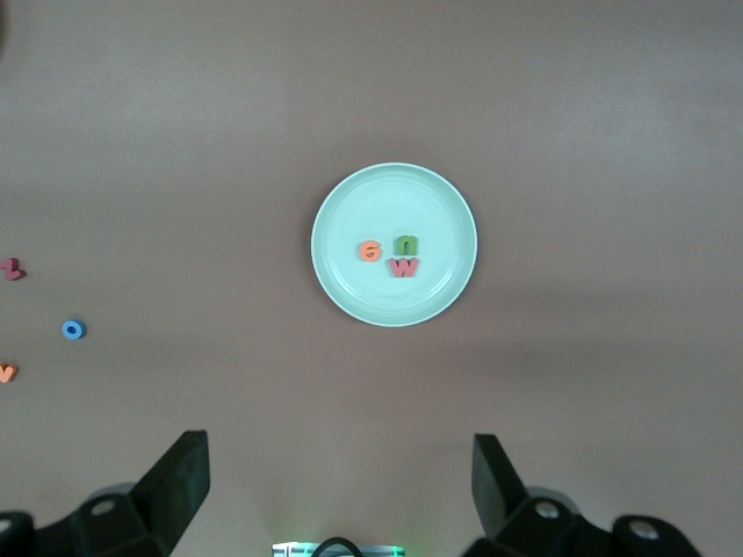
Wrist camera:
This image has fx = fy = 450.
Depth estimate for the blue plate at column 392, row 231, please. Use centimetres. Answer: approx. 55.5 cm
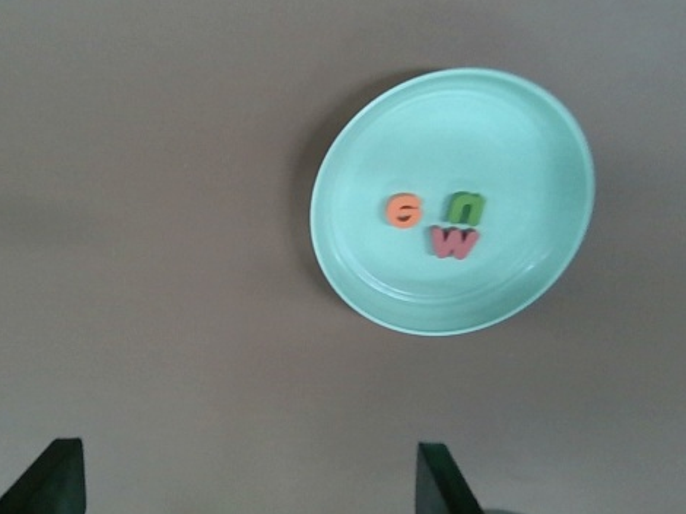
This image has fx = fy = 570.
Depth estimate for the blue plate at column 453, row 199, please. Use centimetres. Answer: approx. 41.1 cm
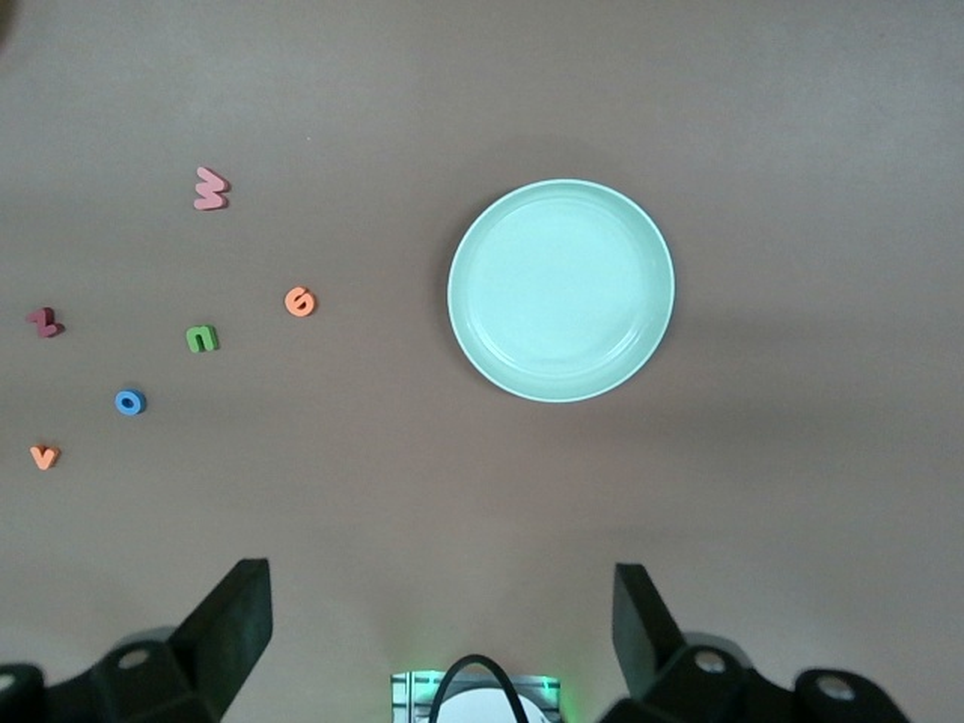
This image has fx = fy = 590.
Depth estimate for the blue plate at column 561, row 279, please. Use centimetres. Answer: approx. 52.8 cm
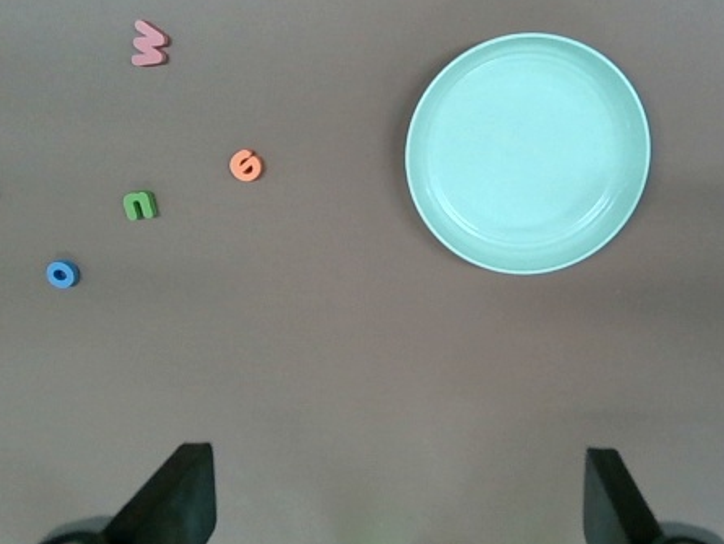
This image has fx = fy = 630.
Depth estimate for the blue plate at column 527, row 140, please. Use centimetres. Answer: approx. 52.8 cm
